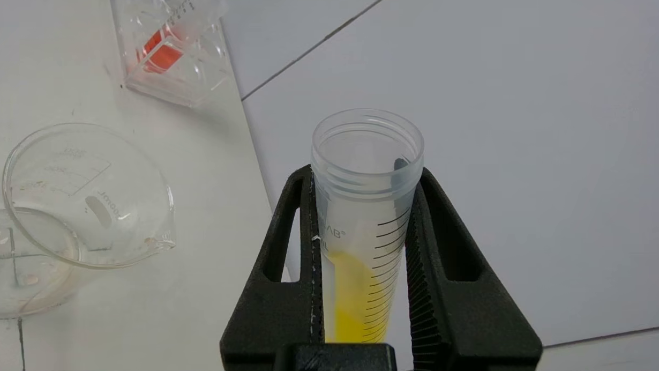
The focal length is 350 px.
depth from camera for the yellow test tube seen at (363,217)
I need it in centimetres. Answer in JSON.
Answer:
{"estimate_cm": 10.5}
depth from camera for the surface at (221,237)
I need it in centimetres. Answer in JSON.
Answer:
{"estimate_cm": 36.6}
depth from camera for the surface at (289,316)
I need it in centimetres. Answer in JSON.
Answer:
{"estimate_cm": 7.4}
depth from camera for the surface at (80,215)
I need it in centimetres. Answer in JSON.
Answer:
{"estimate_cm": 24.4}
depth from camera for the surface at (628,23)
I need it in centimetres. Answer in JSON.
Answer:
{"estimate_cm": 29.5}
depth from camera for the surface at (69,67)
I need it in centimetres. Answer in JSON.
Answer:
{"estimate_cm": 30.1}
